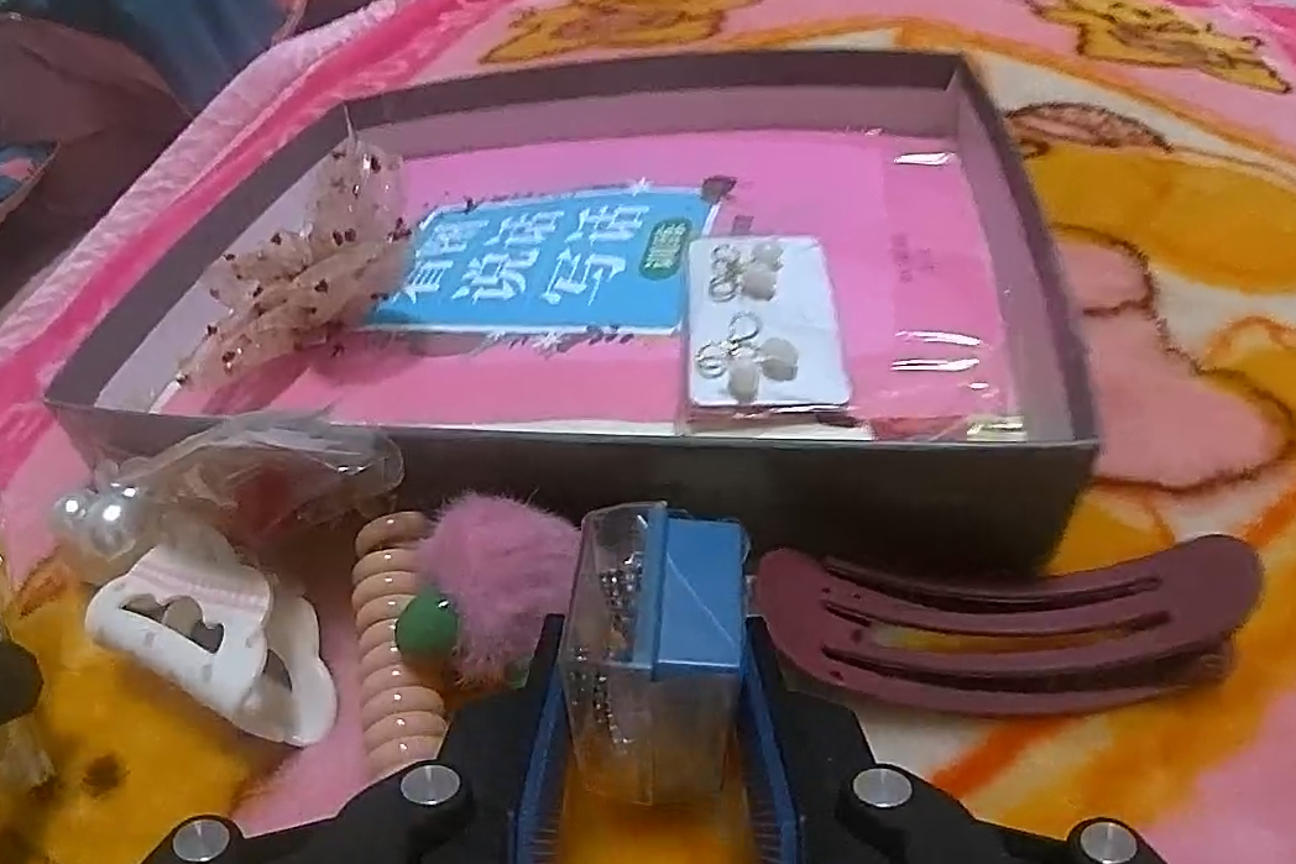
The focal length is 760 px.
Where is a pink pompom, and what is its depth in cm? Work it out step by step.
Pixel: (498, 559)
Endpoints: (456, 667), (522, 504)
Size in pixels = √((522 − 456)² + (667 − 504)²) = 176 px
Physical size ≈ 3.3 cm
Depth = focal length × physical size / size in pixels = 760 × 3.3 / 176 = 14.2 cm
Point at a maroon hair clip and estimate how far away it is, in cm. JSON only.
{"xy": [1130, 632], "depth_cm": 12.7}
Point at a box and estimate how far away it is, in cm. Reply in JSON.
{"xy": [959, 459], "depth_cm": 12.8}
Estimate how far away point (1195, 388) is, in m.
0.181
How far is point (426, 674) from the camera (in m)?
0.140
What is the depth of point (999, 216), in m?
0.216
